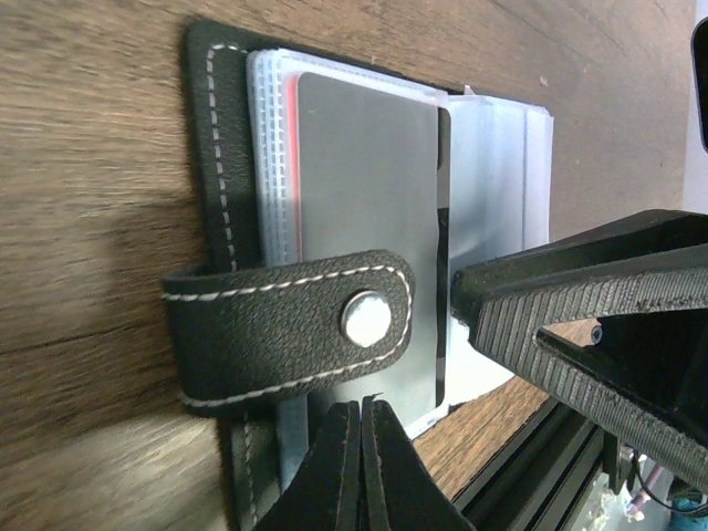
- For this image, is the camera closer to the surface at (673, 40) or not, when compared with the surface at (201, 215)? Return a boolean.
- False
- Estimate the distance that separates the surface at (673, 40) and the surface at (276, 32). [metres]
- 0.489 metres.
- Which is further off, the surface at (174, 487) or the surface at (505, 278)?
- The surface at (505, 278).
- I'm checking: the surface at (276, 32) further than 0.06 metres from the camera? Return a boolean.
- True
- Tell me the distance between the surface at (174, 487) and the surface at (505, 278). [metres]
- 0.100 metres.
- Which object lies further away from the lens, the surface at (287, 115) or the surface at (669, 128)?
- The surface at (669, 128).
